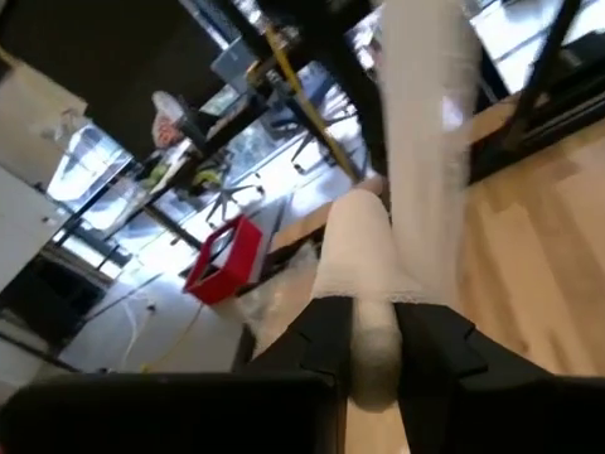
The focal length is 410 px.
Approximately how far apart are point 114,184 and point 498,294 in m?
4.300

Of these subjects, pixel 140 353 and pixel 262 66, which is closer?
pixel 262 66

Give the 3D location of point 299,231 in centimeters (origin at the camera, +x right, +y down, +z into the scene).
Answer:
(-0.6, 1.0, 88.7)

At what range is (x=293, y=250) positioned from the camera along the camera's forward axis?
83.2 cm

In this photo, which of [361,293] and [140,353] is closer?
[361,293]

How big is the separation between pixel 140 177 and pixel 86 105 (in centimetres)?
127.1

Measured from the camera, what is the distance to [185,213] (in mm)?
4003

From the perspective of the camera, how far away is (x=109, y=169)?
404.9 cm

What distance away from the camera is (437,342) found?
2.70 inches

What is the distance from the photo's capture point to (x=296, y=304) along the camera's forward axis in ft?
2.278

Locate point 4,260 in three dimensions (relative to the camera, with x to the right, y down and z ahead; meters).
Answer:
(-2.870, 0.324, 4.057)

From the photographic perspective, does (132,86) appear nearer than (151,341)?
No

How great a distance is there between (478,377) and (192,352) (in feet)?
8.710

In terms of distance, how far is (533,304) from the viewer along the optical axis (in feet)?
1.376

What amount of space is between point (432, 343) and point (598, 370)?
1.222 feet

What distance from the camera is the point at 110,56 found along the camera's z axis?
3330mm

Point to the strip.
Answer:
(424, 126)

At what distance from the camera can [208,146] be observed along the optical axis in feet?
6.955
